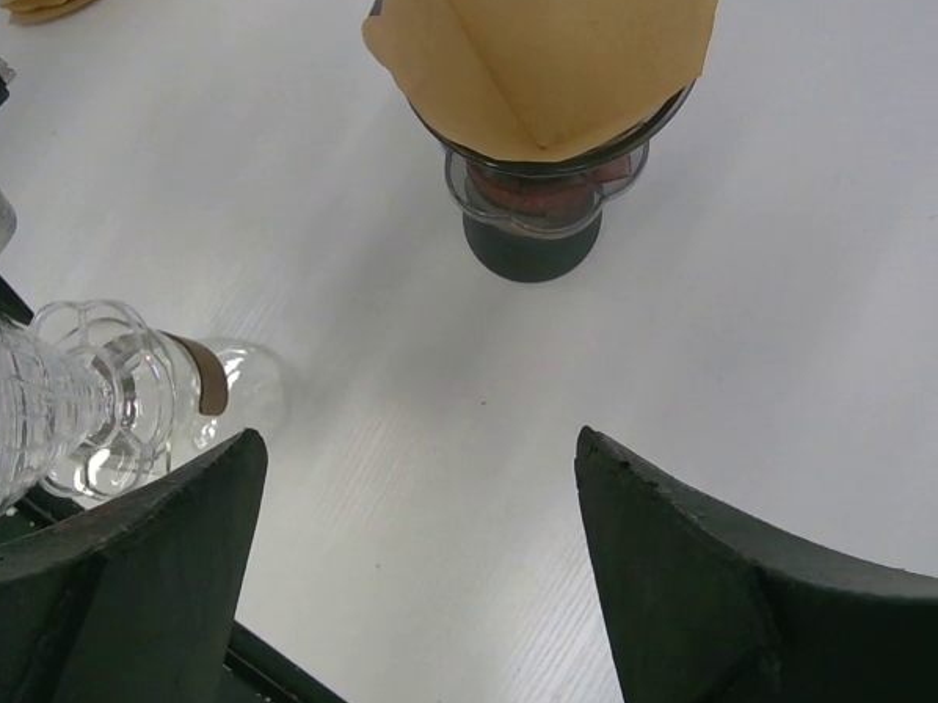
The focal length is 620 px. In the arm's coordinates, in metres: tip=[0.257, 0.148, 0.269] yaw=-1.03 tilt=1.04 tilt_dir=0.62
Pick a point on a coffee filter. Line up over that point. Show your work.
Coffee filter: pixel (538, 49)
Going straight down, the gripper lands at: (475, 455)
Error right in the image ≈ 0.036 m
Error up in the image ≈ 0.155 m
Image right, in the arm's axes = (cos(yaw), sin(yaw)) = (cos(-1.03), sin(-1.03)) = (0.515, -0.857)
Image up, in the arm's axes = (-sin(yaw), cos(yaw)) = (0.857, 0.515)
Move = error right × image right + error up × image up = 0.036 × (0.515, -0.857) + 0.155 × (0.857, 0.515) = (0.151, 0.049) m
New position = tip + move = (0.257, 0.148) + (0.151, 0.049) = (0.408, 0.197) m
Length of the move = √(0.151² + 0.049²) = 0.159 m
Lined up before the move (within 0.02 m)? 0.159 ≥ 0.02, so no
